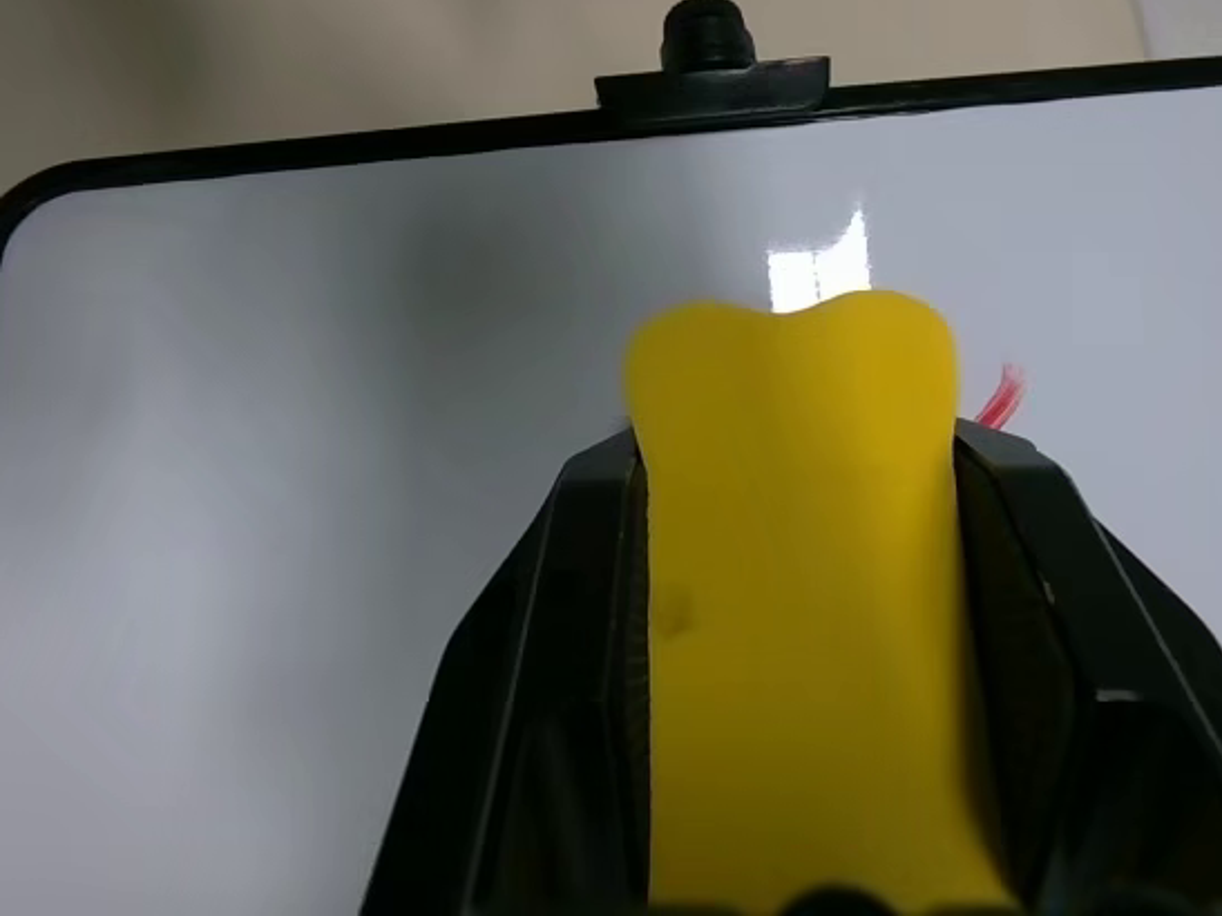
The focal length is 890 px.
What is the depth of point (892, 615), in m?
0.081
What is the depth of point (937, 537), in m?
0.087
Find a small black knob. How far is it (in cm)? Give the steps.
Position in the image: (707, 39)
Opposite edges: (664, 36), (746, 29)
Span in pixels = sqrt((746 - 664)^2 + (36 - 29)^2) = 82 px
Physical span: about 1.1 cm
Depth = focal length * physical span / span in pixels = 890 * 1.1 / 82 = 11.9 cm
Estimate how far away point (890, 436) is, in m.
0.085
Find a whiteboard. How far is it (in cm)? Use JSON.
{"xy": [300, 396], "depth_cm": 10.5}
